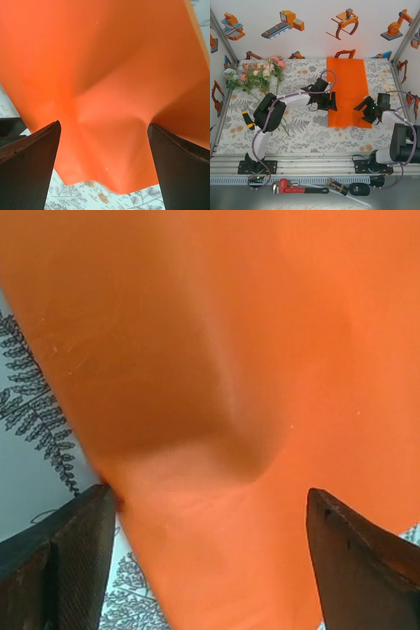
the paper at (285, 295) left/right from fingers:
Right: 2.4 cm.
